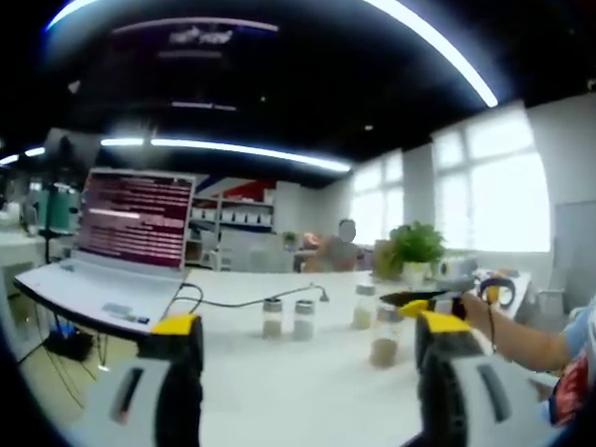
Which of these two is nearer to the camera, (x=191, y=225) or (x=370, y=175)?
(x=370, y=175)

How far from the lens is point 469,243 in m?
1.93

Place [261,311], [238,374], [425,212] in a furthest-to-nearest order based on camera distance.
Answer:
[425,212] → [261,311] → [238,374]

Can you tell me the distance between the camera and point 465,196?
2.03m

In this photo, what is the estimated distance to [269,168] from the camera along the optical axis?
5.74 meters

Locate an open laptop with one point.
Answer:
[126,233]

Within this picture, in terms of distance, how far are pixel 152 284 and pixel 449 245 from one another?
3.00 meters

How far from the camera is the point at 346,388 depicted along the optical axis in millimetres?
247

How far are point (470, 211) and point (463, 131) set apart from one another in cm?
113.5

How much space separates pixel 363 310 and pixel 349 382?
9.92 inches

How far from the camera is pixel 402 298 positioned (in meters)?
0.33

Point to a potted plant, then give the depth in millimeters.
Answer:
(417, 246), 1029 millimeters

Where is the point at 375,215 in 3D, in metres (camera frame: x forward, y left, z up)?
(3.844, -1.498, 0.158)

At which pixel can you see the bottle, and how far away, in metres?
(385,339), 0.318 metres

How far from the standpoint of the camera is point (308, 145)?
12.733 ft

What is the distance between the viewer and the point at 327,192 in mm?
5899

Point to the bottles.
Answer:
(273, 322)

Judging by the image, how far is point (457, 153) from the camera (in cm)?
212.5

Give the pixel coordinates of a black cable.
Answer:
(227, 305)

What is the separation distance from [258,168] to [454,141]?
4.88 m

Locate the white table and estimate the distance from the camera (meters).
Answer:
[285, 387], 0.251 meters

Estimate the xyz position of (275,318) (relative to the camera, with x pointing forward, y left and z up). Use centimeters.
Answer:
(43.7, 5.3, -21.5)

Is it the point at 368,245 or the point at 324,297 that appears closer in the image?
the point at 324,297
